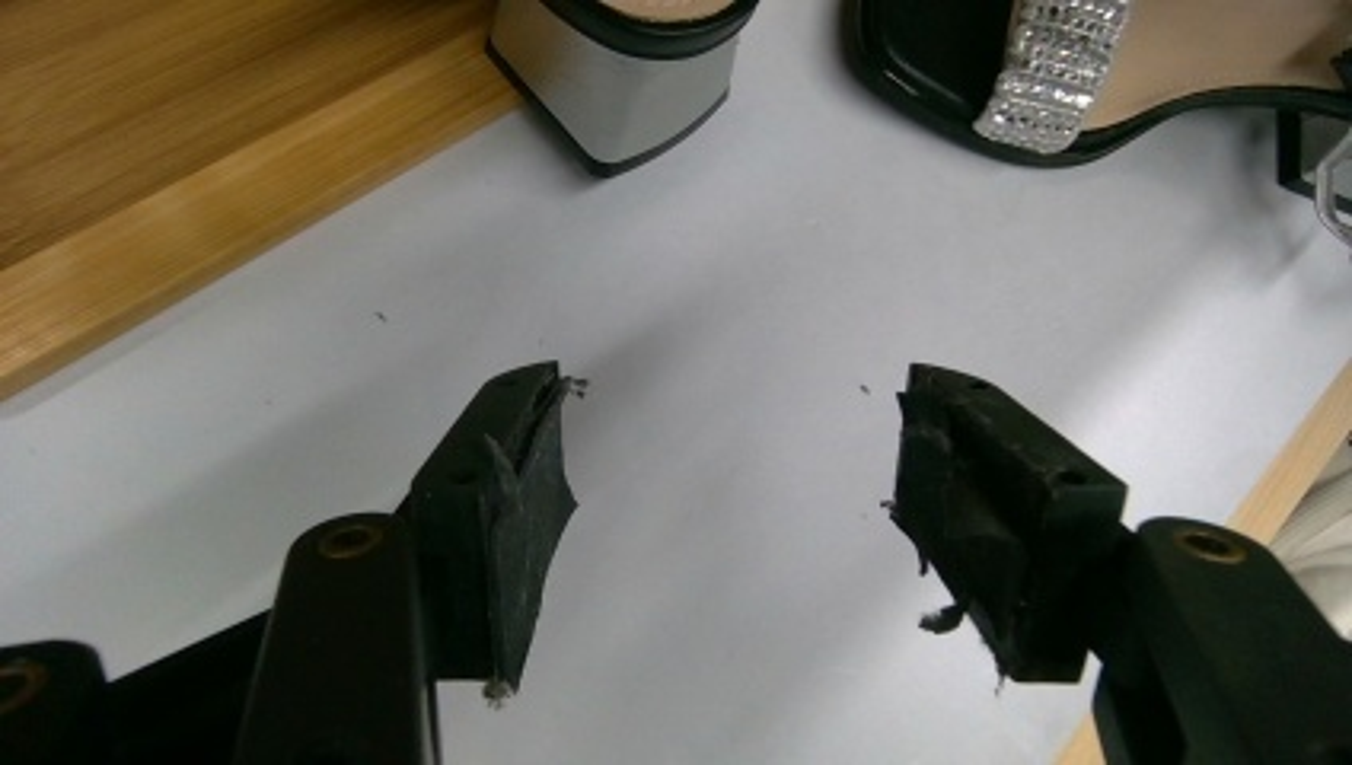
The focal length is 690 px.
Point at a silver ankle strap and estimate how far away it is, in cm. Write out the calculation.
Pixel: (1066, 33)
Edge pixels: (1010, 51), (1099, 86)
Size in the image = sqrt((1099 - 1010)**2 + (86 - 51)**2) = 96 px
True size ~ 2.8 cm
Distance = focal length * true size / size in the image = 690 * 2.8 / 96 = 20.1 cm
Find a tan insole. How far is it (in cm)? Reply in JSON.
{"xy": [1200, 46], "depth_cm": 23.6}
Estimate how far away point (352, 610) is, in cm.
6.0
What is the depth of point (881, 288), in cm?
21.3
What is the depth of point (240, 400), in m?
0.162
